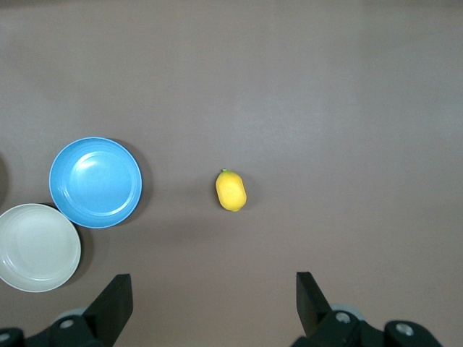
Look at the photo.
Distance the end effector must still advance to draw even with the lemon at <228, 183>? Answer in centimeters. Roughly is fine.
41

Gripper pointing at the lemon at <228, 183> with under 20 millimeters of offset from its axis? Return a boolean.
true

